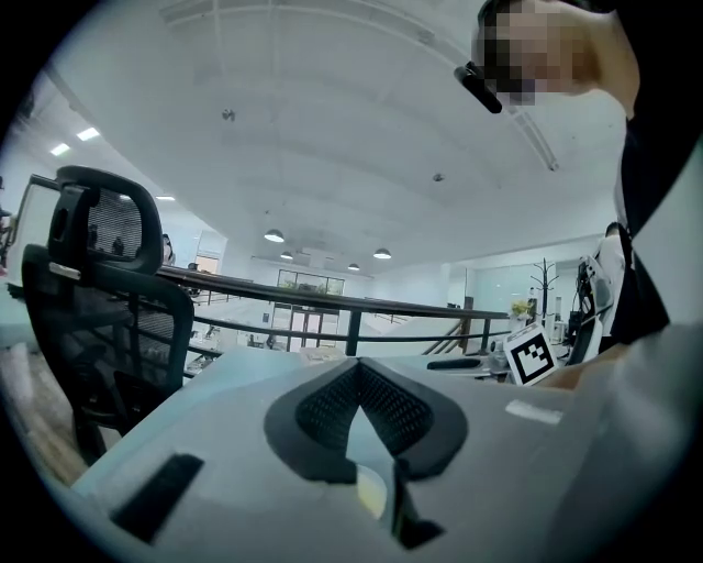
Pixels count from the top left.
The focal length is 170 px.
distance camera to the black metal railing near column 352, row 320 (m): 0.96
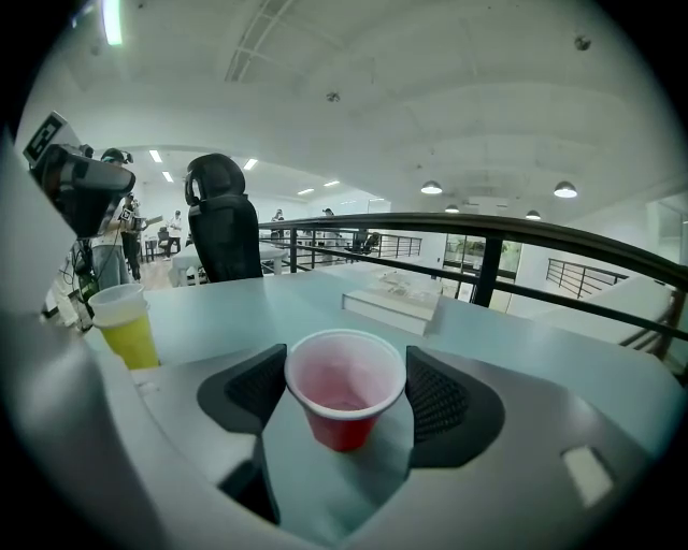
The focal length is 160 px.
distance camera to point column 438, row 285 (m): 0.41
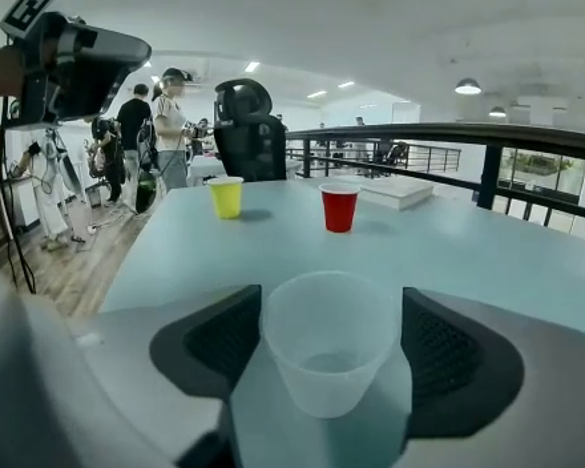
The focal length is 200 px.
distance camera to point column 204, row 271 (m): 0.26
